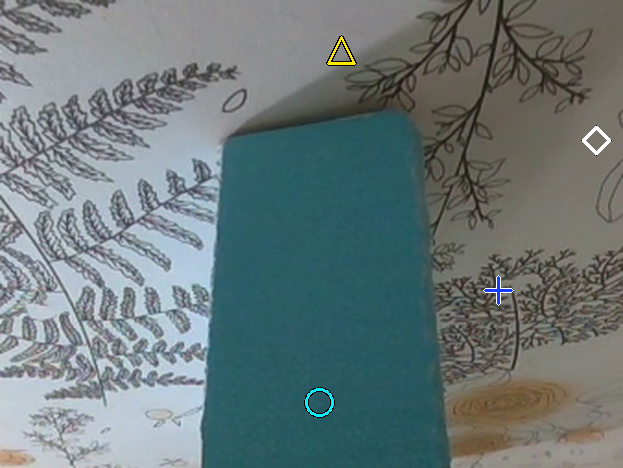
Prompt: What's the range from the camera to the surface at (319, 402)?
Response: Seen from the camera, the surface at (319, 402) lies at a depth of 3.3 in.

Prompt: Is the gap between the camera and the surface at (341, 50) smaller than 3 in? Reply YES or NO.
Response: NO

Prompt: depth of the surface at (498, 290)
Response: From the viewpoint of this photo, the surface at (498, 290) is 6.1 in away.

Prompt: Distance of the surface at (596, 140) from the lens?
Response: Measured from the camera, the surface at (596, 140) is 4.5 in away.

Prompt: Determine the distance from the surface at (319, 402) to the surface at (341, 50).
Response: As the crow flies, the surface at (319, 402) to the surface at (341, 50) is 1.8 in.

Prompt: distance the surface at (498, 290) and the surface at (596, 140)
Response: A string stretched from the surface at (498, 290) to the surface at (596, 140) would measure 1.9 in.

